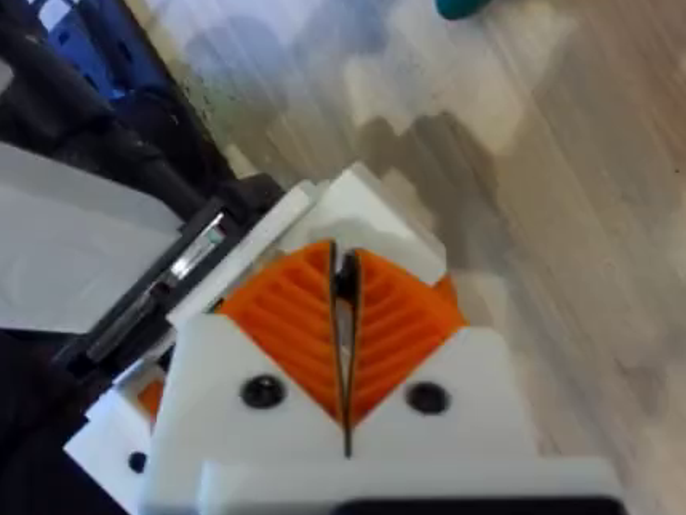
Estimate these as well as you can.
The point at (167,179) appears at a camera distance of 22 centimeters.
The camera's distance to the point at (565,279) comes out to 35 centimeters.
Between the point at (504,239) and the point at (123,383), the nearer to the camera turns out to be the point at (123,383).
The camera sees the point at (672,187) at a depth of 31 centimeters.
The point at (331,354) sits 16 centimeters from the camera.
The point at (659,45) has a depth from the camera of 29 centimeters.
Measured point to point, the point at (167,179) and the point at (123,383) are 9 centimeters apart.
